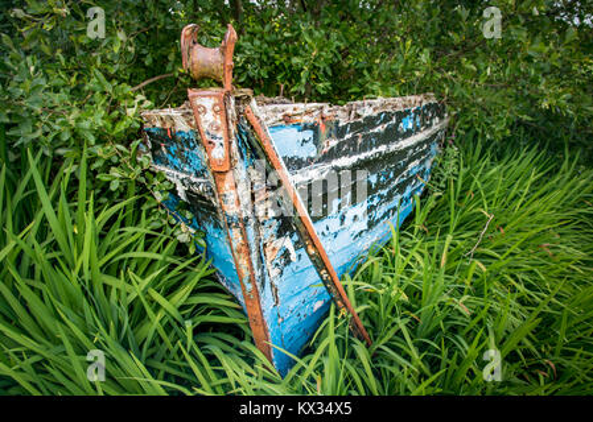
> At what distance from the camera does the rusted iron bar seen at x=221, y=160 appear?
~4.8 feet
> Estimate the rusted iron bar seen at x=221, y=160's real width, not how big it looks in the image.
~0.3 feet
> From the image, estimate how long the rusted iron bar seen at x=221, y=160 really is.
~4.4 feet
